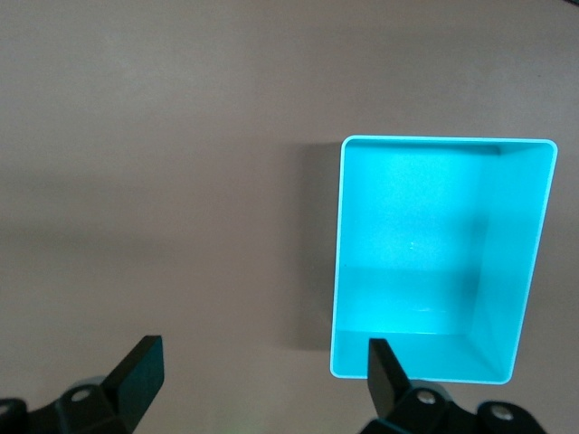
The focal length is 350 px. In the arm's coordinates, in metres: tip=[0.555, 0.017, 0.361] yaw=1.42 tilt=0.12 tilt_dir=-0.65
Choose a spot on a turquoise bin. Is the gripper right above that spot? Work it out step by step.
Turquoise bin: at (506, 271)
Where the gripper would land: (296, 203)
Gap right in the picture ≈ 0.273 m
Gap up in the picture ≈ -0.075 m
Picture right, in the arm's axes = (cos(yaw), sin(yaw)) = (cos(1.42), sin(1.42)) = (0.150, 0.989)
Picture up, in the arm's axes = (-sin(yaw), cos(yaw)) = (-0.989, 0.150)
Move = gap right · picture right + gap up · picture up = 0.273 · (0.150, 0.989) + (-0.075) · (-0.989, 0.150) = (0.115, 0.259) m
New position = tip + move = (0.555, 0.017) + (0.115, 0.259) = (0.670, 0.276) m
Distance to move = √(0.115² + 0.259²) = 0.283 m
Lined up (within 0.02 m)? 0.283 ≥ 0.02, so no
